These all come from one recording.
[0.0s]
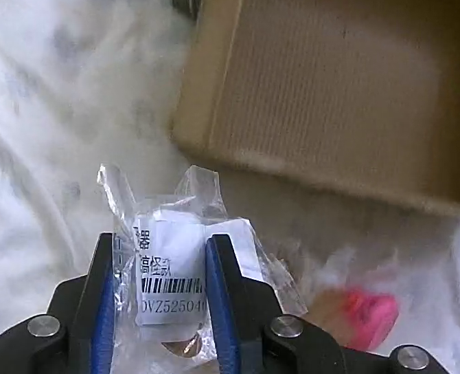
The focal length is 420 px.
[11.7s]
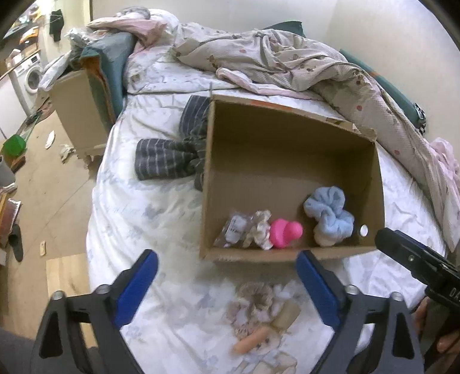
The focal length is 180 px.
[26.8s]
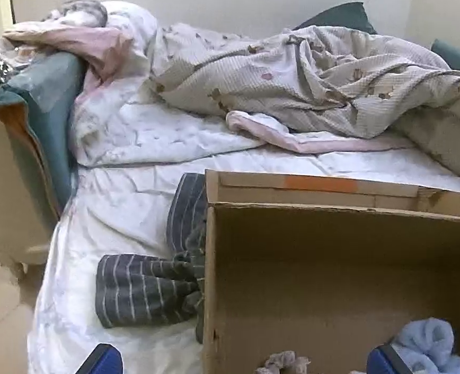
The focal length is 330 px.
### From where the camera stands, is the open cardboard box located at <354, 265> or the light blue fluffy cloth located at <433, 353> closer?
the light blue fluffy cloth

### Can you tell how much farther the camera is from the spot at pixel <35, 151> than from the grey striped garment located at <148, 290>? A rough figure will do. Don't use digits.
one hundred twenty millimetres

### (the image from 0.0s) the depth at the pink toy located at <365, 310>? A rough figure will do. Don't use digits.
two hundred fifty-six millimetres

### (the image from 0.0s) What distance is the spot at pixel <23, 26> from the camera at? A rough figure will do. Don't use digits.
two hundred fifty-one millimetres

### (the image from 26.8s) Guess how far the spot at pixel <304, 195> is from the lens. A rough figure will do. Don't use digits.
four hundred twenty-four millimetres

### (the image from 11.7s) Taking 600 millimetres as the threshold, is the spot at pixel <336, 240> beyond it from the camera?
no

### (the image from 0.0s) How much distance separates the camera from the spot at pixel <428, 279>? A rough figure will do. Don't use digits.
three hundred twenty-two millimetres

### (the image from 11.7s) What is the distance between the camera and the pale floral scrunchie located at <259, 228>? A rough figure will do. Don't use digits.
two hundred thirty-six millimetres

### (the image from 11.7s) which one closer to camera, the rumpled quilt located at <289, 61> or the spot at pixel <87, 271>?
the spot at pixel <87, 271>

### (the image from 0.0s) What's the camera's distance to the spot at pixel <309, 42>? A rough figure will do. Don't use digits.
two hundred ninety-five millimetres

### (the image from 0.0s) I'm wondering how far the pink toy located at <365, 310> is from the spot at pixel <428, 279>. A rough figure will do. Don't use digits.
one hundred three millimetres

